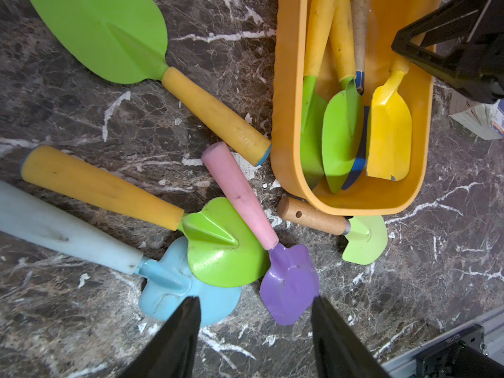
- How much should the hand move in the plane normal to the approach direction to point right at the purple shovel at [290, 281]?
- It's 3.6 centimeters to the right and 8.6 centimeters down.
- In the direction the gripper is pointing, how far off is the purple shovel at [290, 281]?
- 8.8 centimeters ahead.
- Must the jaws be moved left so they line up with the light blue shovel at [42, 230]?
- Yes.
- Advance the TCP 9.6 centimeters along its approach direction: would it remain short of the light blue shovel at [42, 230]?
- No.
